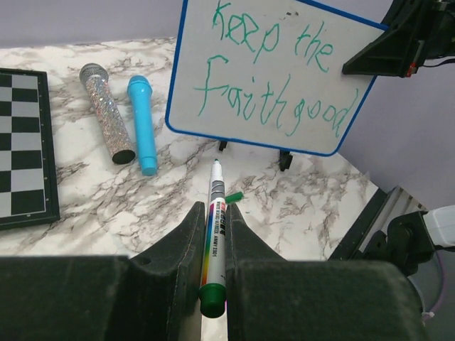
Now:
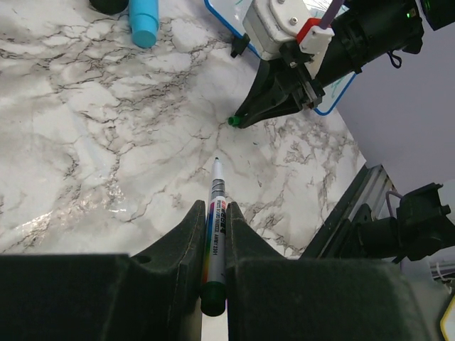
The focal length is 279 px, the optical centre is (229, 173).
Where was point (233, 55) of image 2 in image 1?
[221, 149]
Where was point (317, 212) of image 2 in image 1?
[318, 252]
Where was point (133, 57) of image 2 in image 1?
[145, 185]
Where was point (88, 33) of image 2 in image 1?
[116, 181]
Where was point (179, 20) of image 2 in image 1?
[174, 143]
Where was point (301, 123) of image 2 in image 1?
[293, 179]
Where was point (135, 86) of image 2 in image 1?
[148, 204]
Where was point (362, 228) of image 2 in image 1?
[370, 256]
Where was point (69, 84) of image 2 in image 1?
[108, 219]
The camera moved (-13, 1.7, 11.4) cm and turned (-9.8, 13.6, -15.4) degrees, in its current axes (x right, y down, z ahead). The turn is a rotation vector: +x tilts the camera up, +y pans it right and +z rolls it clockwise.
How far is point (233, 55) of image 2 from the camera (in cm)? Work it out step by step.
In image 1: (221, 149)
Lens distortion: small
Corrected for the turn = (221, 149) rotated by (9.8, -13.6, 15.4) degrees = (166, 88)
Disparity in x = 166 - 233 = -67 px
Pixels from centre = 166 - 229 = -63 px
Depth = (focal length × move right - pixels from centre × move ahead) / disparity = (279 × (-13) - (-63) × 11.4) / (-67) = (-3627 - (-718.2)) / (-67) = -2908.8 / (-67) = 43.4 cm
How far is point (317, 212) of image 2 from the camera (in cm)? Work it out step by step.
In image 1: (318, 252)
Lens distortion: small
Corrected for the turn = (318, 252) rotated by (9.8, -13.6, 15.4) degrees = (232, 211)
Disparity in x = 232 - 317 = -85 px
Pixels from centre = 232 - 229 = 3 px
Depth = (focal length × move right - pixels from centre × move ahead) / disparity = (279 × (-13) - 3 × 11.4) / (-85) = (-3627 - 34.2) / (-85) = -3661.2 / (-85) = 43.1 cm
